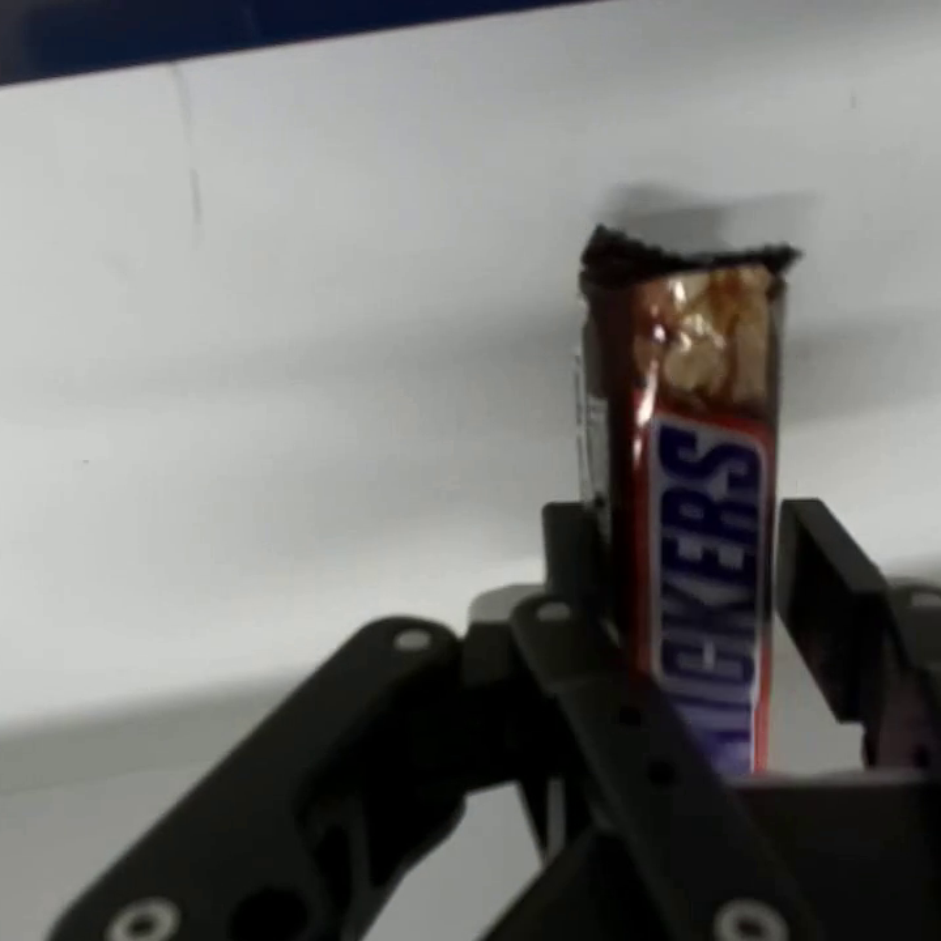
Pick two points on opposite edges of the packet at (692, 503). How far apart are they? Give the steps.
Real size ≈ 3.1 cm
Edge pixels: (584, 497), (776, 509)
Apparent size = sqrt((776 - 584)^2 + (509 - 497)^2) = 192 px
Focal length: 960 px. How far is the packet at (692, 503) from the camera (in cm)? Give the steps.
Distance from the camera = focal length * real size / apparent size = 960 * 3.1 / 192 = 15.5 cm
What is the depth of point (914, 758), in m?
0.106
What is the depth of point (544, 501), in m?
0.246
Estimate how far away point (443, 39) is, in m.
0.130
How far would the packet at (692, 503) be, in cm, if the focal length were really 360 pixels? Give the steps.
Distance from the camera = focal length * real size / apparent size = 360 * 3.1 / 192 = 5.8 cm
